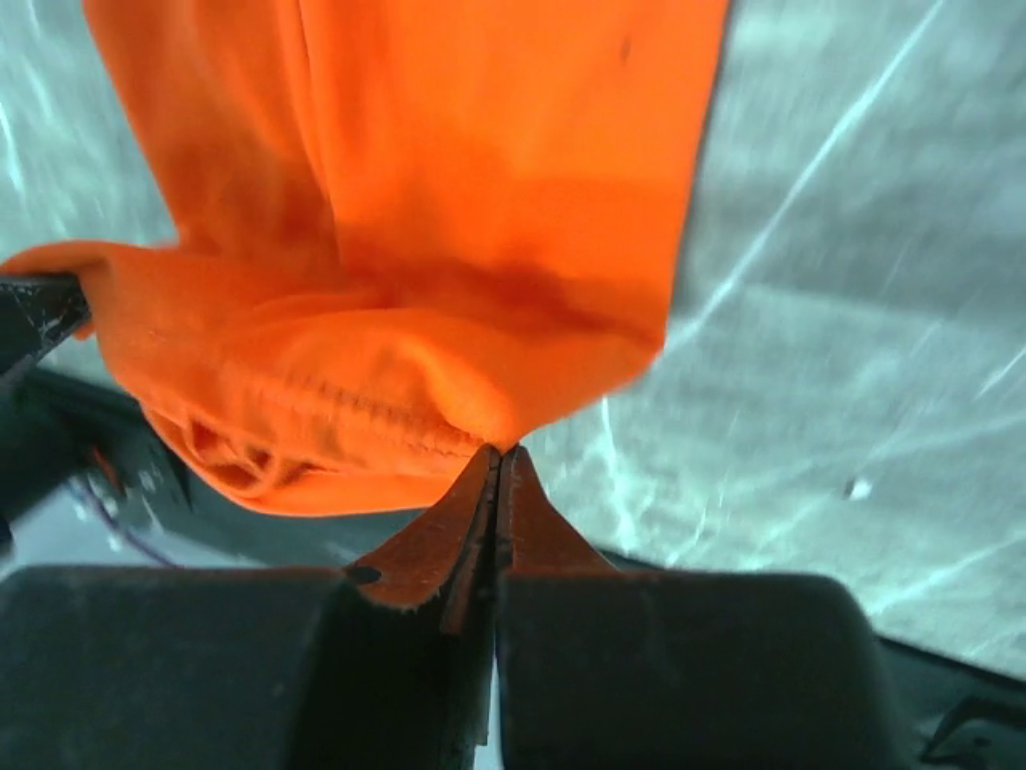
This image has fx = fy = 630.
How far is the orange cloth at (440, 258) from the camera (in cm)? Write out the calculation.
True size ≈ 19.2 cm
Endpoints: (15, 258), (674, 258)
Size in pixels = 674 − 15 = 659 px
Distance from the camera = focal length × true size ÷ size in pixels = 630 × 19.2 ÷ 659 = 18.4 cm
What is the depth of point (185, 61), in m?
0.202
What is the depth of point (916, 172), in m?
0.153
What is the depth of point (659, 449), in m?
0.236
